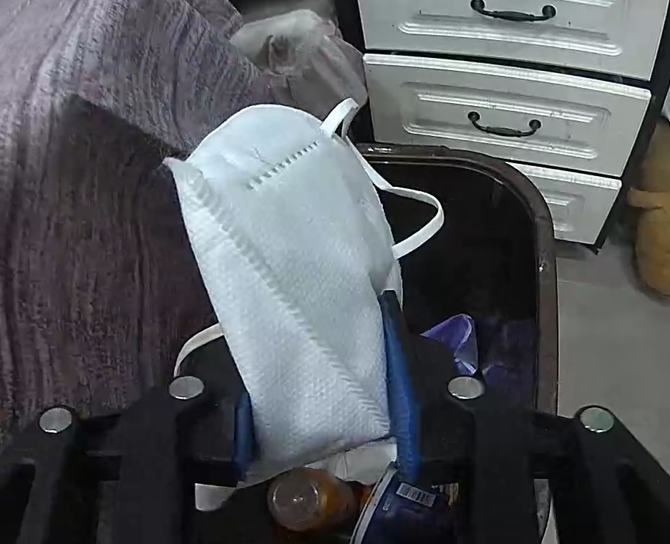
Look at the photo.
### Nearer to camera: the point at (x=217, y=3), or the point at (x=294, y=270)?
point at (x=294, y=270)

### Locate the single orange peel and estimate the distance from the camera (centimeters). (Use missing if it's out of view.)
missing

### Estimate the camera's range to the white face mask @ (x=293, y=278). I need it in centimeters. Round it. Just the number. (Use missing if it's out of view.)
8

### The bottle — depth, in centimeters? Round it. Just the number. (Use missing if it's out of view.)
33

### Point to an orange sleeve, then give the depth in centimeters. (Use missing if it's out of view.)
missing

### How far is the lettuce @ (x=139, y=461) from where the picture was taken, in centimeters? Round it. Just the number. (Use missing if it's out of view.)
missing

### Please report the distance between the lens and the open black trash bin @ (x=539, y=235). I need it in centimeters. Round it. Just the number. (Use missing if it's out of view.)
24

